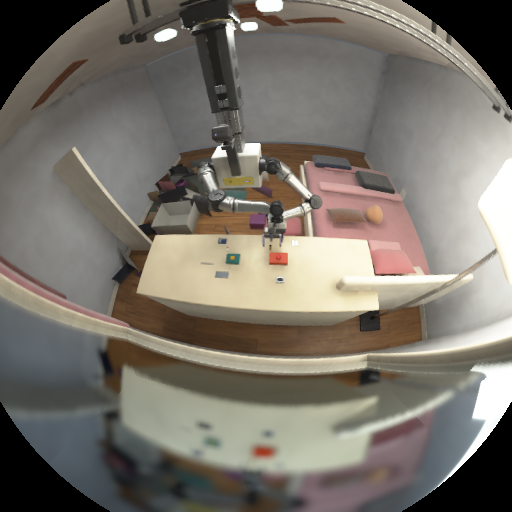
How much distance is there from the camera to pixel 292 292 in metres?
1.038

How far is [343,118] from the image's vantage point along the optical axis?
2.850 metres

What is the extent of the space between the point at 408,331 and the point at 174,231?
3.599 metres

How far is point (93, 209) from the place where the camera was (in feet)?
5.142

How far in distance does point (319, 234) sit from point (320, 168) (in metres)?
1.208

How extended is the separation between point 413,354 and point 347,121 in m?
4.578

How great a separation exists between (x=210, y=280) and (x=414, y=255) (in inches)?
86.67

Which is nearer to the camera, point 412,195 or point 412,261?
point 412,261

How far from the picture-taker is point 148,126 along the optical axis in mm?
2372

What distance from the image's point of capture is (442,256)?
1.316m

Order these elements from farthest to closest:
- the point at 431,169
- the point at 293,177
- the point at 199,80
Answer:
the point at 199,80, the point at 431,169, the point at 293,177

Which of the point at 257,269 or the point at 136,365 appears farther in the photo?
the point at 257,269

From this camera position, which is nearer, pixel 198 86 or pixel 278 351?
pixel 278 351

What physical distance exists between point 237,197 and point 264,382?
2.724 meters

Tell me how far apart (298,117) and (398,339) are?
14.878ft

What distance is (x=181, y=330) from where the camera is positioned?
6.217 feet

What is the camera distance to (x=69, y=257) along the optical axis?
133.2cm

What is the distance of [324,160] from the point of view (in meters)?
2.229

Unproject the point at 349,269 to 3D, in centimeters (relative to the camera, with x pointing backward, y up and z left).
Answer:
(-106.7, -9.0, -62.3)

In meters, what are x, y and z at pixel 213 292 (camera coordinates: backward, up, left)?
(-1.082, -0.230, 0.268)

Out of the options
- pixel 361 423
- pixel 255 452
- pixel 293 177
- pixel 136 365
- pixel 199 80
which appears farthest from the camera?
pixel 199 80

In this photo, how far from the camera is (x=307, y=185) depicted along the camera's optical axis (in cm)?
227.5

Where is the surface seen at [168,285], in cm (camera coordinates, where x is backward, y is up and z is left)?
(-112.8, -20.7, 61.3)
